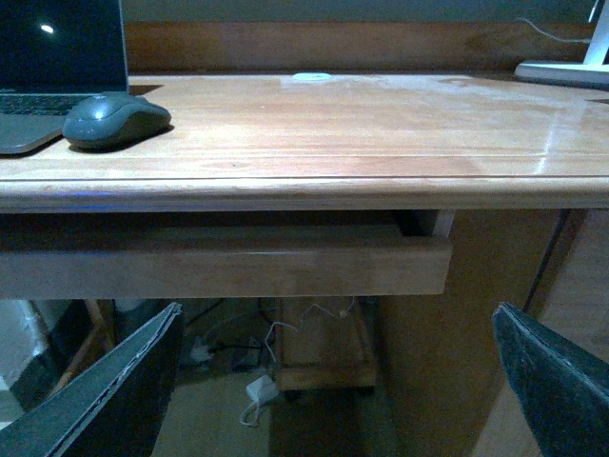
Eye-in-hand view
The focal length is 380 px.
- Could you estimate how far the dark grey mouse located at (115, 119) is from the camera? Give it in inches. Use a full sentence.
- In camera coordinates, the dark grey mouse located at (115, 119) has a depth of 12.3 in.
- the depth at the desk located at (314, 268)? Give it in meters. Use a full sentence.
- Relative to the camera, the desk located at (314, 268) sits at a depth of 0.309 m.
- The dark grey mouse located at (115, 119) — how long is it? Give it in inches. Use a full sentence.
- The estimated length of the dark grey mouse located at (115, 119) is 3.6 in.
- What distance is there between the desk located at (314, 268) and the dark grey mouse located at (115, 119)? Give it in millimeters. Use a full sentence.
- The direct distance between the desk located at (314, 268) and the dark grey mouse located at (115, 119) works out to 206 mm.
